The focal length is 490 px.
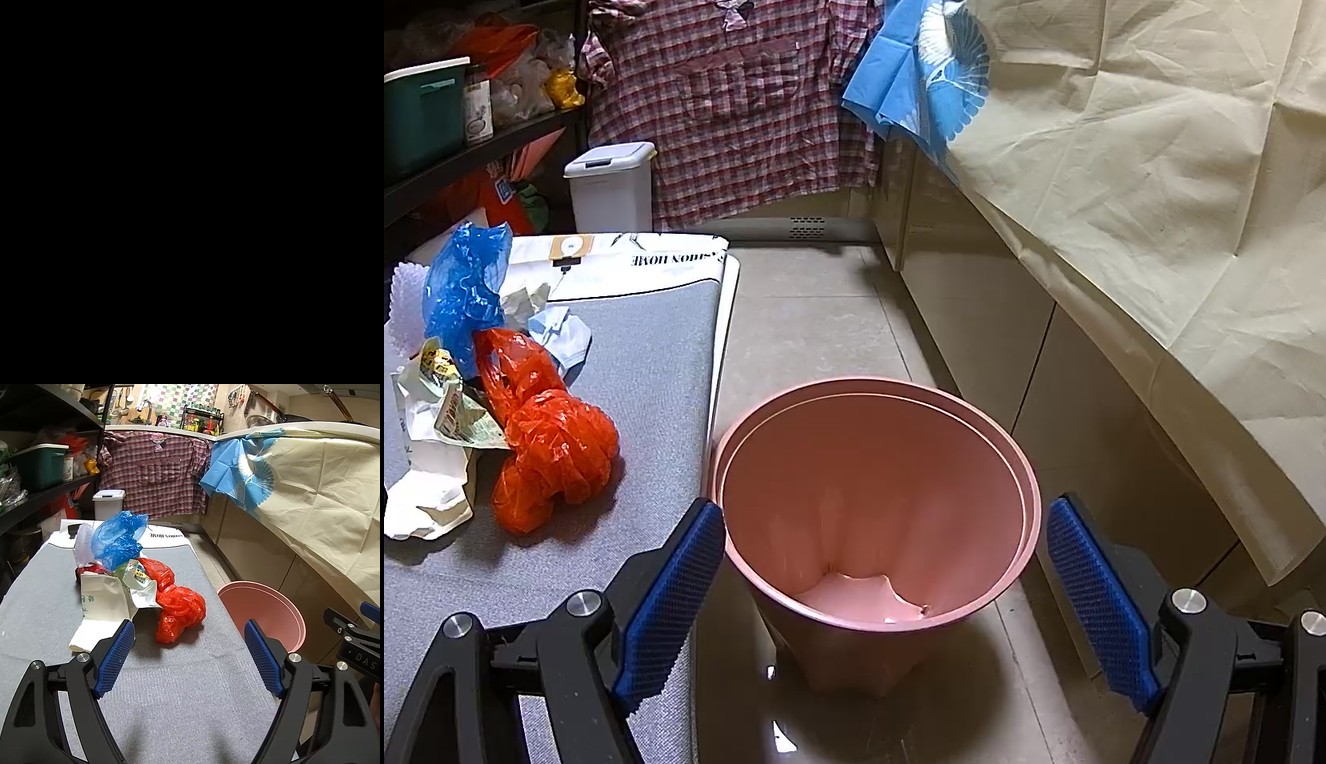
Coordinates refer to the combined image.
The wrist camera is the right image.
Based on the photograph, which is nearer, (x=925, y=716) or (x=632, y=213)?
(x=925, y=716)

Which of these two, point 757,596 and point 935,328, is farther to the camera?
point 935,328

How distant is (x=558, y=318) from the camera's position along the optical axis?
37.8 cm

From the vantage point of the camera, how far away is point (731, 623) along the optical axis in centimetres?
50.9

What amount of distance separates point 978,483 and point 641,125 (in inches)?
47.90

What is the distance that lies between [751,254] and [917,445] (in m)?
1.021

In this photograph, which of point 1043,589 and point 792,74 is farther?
point 792,74

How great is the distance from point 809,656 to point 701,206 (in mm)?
1202

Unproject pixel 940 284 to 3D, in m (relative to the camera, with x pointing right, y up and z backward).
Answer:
(0.143, 0.164, -0.807)

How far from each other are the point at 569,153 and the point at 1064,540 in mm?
1407

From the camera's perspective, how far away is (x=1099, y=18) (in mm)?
275

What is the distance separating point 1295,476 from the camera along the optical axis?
0.448 feet

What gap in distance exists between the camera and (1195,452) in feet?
0.685

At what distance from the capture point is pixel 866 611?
54.5cm

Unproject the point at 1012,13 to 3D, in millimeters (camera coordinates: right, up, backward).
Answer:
(152, 371, -372)

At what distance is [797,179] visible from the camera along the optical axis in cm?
123.0

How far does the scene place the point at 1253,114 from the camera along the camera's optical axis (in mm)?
159
